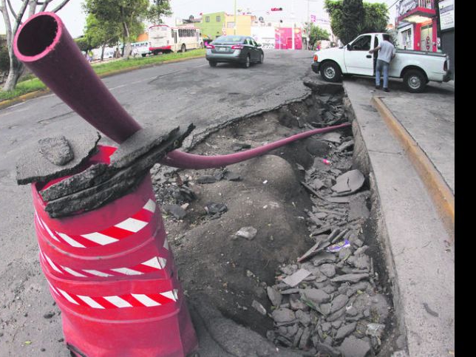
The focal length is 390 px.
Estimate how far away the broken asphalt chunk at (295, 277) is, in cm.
366.6
